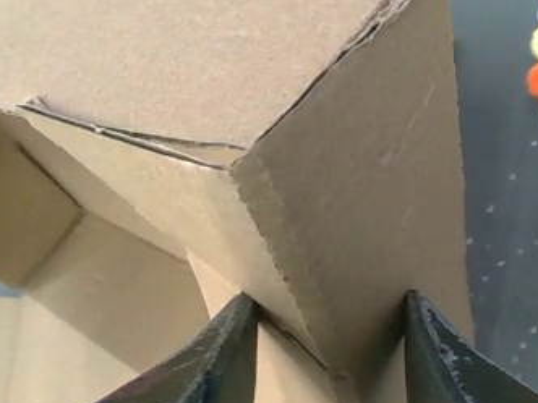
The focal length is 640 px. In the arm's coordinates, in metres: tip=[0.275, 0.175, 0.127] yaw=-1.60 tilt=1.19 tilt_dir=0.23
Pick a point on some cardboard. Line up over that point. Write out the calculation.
Cardboard: pixel (211, 120)
Going straight down, the gripper lands at: (333, 310)
Gap right in the picture ≈ 0.013 m, after correcting for the viewing angle (in raw pixels, the point is left of the landing spot)
Gap up in the picture ≈ 0.024 m
Picture right, in the arm's axes = (cos(yaw), sin(yaw)) = (cos(-1.60), sin(-1.60)) = (-0.029, -1.000)
Picture up, in the arm's axes = (-sin(yaw), cos(yaw)) = (1.000, -0.029)
Move = gap right × picture right + gap up × picture up = 0.013 × (-0.029, -1.000) + 0.024 × (1.000, -0.029) = (0.024, -0.014) m
Target = tip + move = (0.275, 0.175) + (0.024, -0.014) = (0.299, 0.161) m
Distance to move = √(0.024² + (-0.014)²) = 0.028 m
Lined up to begin with (within 0.02 m)? 0.028 ≥ 0.02, so no
